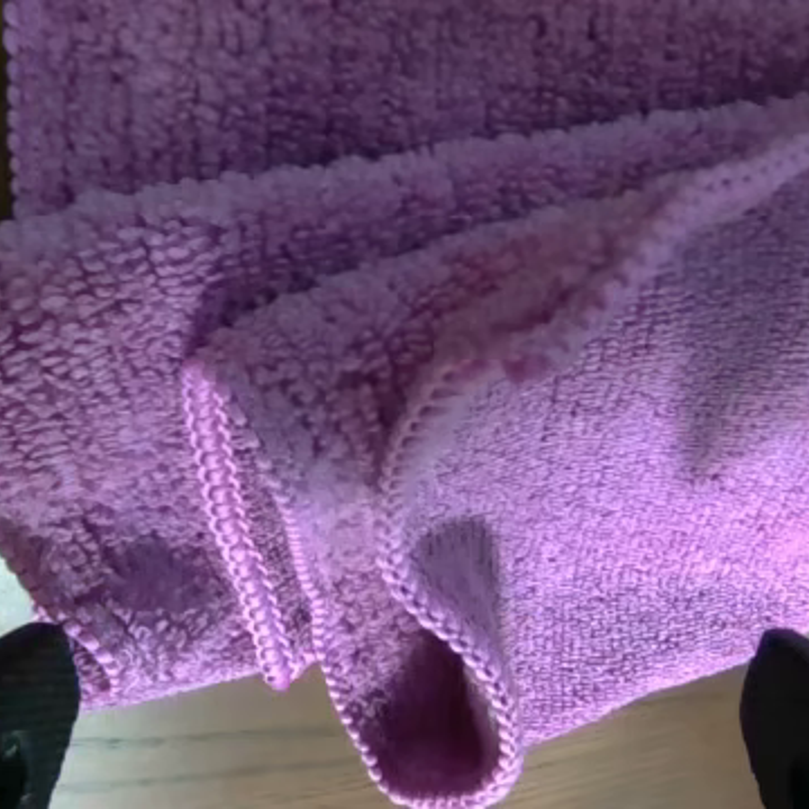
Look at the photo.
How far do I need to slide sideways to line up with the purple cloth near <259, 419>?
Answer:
Left: 0.015 m
